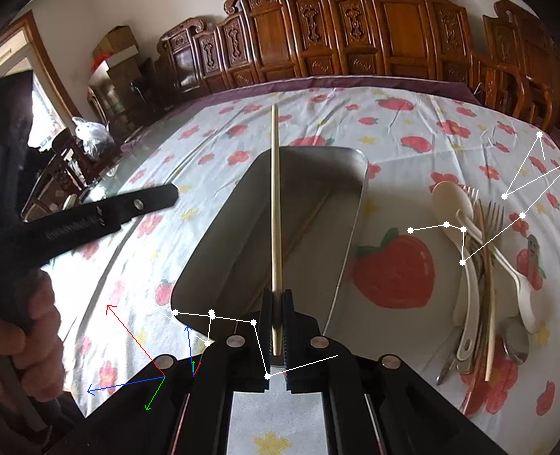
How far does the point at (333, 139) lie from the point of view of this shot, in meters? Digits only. 0.336
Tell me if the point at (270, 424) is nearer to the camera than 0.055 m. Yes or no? no
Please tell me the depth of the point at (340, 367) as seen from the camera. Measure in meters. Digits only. 0.064
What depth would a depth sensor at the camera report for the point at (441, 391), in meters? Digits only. 0.105
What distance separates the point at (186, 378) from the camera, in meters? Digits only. 0.063
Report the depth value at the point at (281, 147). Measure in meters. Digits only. 0.252
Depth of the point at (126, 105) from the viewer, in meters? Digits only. 1.288
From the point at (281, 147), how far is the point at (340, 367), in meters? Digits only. 0.234
